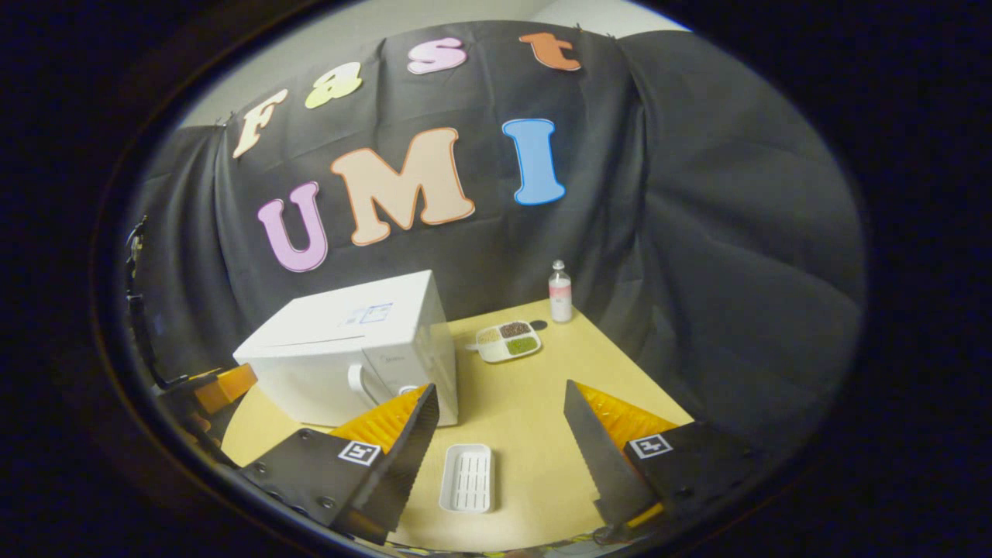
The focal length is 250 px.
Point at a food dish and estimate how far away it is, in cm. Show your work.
Position in the image: (508, 340)
Opposite edges: (475, 349), (537, 334)
Apparent size = sqrt((537 - 475)**2 + (349 - 334)**2) = 64 px
Actual size ~ 16.1 cm
Depth = focal length * actual size / apparent size = 250 * 16.1 / 64 = 62.9 cm
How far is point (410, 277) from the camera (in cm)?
51.8
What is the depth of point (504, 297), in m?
0.764
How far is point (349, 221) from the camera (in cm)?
58.2
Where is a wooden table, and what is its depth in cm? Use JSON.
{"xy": [528, 402], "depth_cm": 41.6}
